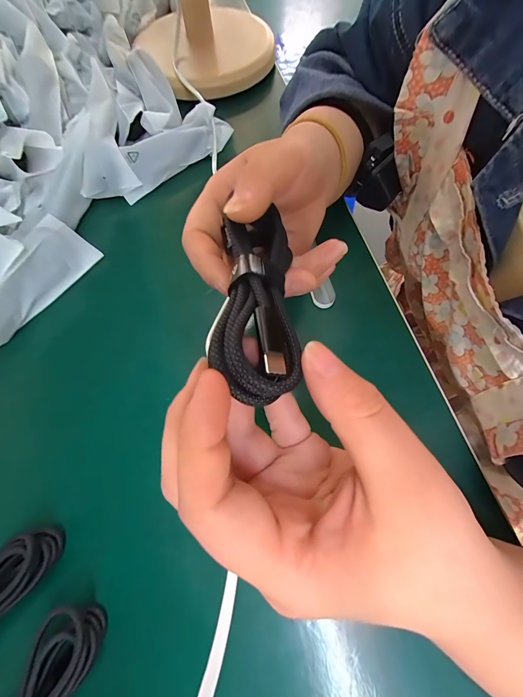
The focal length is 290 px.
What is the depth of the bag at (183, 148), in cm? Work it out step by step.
Opposite edges: (123, 194), (232, 128)
Real size ≈ 13.8 cm
Size in the image = √((232 - 123)² + (194 - 128)²) = 127 px
Depth = focal length × real size / size in the image = 290 × 13.8 / 127 = 31.5 cm
